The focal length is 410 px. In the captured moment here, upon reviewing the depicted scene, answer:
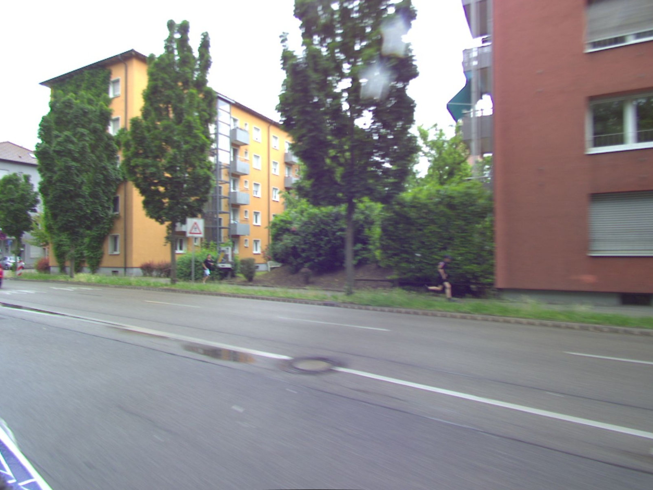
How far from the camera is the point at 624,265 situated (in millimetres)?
10897

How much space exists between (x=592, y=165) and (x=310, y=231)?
10.5 meters

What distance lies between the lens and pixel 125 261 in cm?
2819

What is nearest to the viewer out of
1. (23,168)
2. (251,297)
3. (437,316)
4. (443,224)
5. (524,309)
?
(524,309)

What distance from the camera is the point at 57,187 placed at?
75.6 feet

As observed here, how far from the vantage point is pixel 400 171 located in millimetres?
12222

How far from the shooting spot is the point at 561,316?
9213 mm

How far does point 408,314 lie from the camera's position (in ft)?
35.8

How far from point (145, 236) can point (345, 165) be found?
21.1 meters

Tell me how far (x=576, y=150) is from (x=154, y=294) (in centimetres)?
1596

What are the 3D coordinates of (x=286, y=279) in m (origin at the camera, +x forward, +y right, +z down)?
(19.31, -1.92, 1.61)

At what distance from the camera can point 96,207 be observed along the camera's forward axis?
24517 mm

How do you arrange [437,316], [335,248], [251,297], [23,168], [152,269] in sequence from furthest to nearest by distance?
[23,168] > [152,269] > [335,248] > [251,297] > [437,316]

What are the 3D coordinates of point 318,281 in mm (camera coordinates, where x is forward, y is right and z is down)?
(18011, -377, 1573)

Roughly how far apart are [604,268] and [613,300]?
2.88ft

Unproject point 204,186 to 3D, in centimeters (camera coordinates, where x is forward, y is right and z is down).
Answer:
(1868, -564, -262)

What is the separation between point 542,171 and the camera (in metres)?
11.8

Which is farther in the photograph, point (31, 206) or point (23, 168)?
point (23, 168)

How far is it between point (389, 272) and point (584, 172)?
7.54 m

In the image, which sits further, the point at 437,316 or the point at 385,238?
the point at 385,238

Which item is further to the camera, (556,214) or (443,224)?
(443,224)

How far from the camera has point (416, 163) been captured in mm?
12897

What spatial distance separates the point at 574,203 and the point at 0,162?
59679 mm
